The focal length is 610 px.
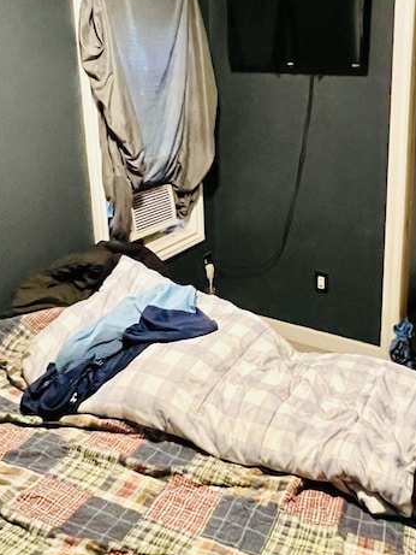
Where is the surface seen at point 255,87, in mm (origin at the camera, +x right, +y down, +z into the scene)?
(255, -1019, 3174)

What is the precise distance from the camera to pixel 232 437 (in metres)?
1.57

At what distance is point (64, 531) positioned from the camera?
4.73 ft

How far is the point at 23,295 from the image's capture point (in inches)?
94.9

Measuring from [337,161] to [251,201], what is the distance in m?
0.57

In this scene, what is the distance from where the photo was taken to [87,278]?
2509 mm

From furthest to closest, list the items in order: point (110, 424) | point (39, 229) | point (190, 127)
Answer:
point (190, 127)
point (39, 229)
point (110, 424)

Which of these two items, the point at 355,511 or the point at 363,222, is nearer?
the point at 355,511

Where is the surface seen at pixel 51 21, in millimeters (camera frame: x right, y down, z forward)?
(-626, -1027, 2397)

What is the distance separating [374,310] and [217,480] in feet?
6.27

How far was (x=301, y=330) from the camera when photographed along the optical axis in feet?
11.4

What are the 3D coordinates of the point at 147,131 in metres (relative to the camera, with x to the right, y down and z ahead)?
(-0.29, -0.69, 2.86)

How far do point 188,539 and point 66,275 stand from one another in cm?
138

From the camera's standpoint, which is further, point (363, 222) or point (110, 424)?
point (363, 222)

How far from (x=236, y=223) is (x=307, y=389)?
1.93 m

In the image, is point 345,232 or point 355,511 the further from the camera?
point 345,232

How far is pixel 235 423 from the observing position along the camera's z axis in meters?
1.59

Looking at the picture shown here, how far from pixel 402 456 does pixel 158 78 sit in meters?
2.08

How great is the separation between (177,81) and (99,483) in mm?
1996

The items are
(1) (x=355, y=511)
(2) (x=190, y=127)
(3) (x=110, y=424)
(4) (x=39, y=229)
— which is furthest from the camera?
(2) (x=190, y=127)

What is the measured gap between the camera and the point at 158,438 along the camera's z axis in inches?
67.3

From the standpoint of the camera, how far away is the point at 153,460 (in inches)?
64.0

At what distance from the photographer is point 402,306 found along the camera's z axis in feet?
10.4
